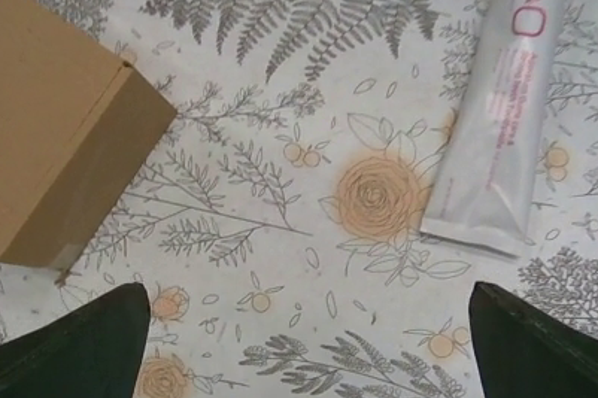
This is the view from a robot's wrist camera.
Moving the gripper left: does that take it away from the white tube?
(1) No
(2) Yes
-> 2
Moving forward 70 millimetres, would the gripper's fingertips go farther than the white tube?
(1) No
(2) Yes
-> 1
